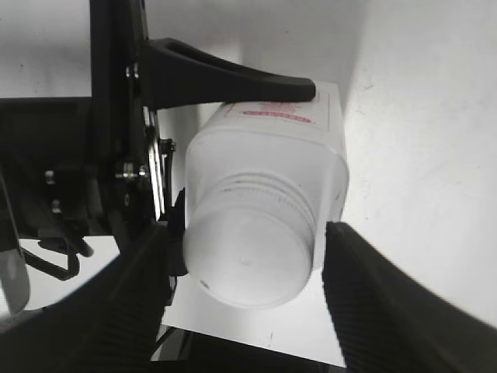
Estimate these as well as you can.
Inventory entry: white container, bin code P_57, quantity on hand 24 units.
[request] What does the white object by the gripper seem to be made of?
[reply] Plastic, by the look of it
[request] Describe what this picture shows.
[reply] A black robotic gripper is beside a white bottle-like container with a ridged round cap and some red printing, above a pale surface.
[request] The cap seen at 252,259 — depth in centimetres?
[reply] 11.5 cm
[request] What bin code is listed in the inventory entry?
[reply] The bin code listed is P_57.
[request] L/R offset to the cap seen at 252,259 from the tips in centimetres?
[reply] right: 0.2 cm
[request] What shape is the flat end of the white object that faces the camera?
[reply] Round
